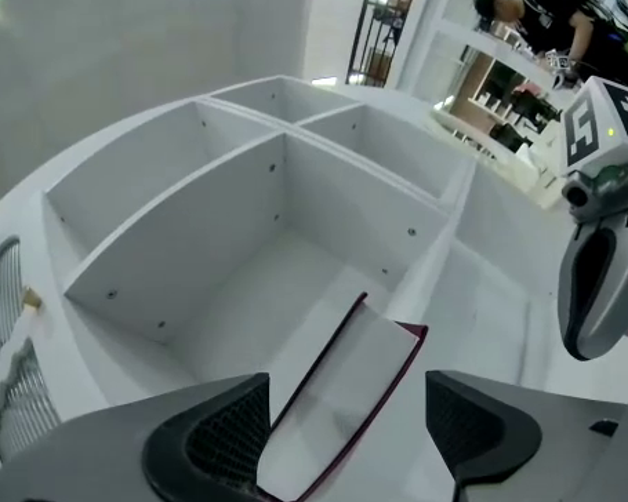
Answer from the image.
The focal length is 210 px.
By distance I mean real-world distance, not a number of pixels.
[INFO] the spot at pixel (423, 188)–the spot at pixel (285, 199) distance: 373 millimetres
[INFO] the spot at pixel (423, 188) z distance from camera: 525 millimetres
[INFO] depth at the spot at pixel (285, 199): 462 millimetres
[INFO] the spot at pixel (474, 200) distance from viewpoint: 462 millimetres
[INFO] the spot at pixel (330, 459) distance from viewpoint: 91 millimetres
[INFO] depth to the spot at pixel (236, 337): 374 millimetres
